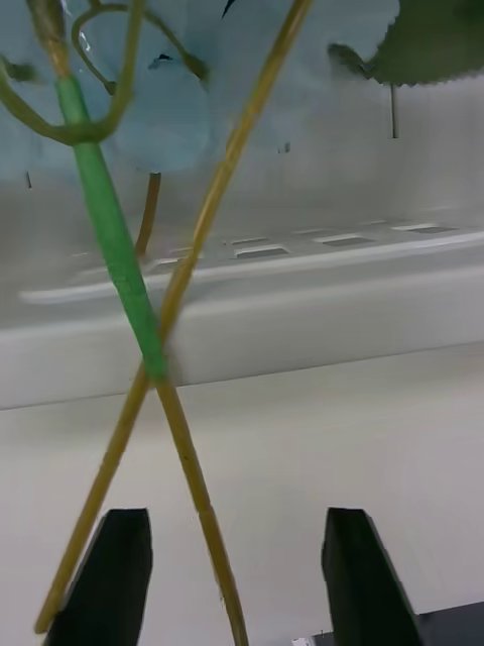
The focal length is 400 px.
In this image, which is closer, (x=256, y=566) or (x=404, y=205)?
(x=404, y=205)

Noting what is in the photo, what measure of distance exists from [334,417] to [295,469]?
3.6 cm

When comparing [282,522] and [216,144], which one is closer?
[216,144]

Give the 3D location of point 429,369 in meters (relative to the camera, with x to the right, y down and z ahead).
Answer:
(0.099, 0.024, 0.206)

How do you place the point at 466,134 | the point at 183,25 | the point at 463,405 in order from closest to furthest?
the point at 183,25 → the point at 466,134 → the point at 463,405

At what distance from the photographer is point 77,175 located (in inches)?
6.48

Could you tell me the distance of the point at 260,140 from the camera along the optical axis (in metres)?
0.17

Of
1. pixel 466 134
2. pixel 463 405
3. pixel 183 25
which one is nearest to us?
pixel 183 25

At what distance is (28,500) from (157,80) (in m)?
0.22

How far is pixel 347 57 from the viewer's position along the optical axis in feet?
0.54

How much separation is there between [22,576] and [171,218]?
219mm

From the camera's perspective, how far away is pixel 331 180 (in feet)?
0.57

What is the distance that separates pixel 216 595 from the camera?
0.23m

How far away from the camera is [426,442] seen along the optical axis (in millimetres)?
214

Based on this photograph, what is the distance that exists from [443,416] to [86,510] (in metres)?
0.20

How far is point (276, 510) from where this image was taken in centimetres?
22.0

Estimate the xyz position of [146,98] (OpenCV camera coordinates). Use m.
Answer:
(-0.038, -0.091, 0.159)

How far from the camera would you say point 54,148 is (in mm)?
162

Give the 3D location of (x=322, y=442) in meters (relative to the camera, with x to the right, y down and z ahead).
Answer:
(0.044, 0.064, 0.212)

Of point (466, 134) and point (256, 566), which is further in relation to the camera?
point (256, 566)

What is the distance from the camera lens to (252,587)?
23.0 cm

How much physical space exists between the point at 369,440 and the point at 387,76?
0.17m

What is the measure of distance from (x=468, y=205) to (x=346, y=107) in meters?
0.07
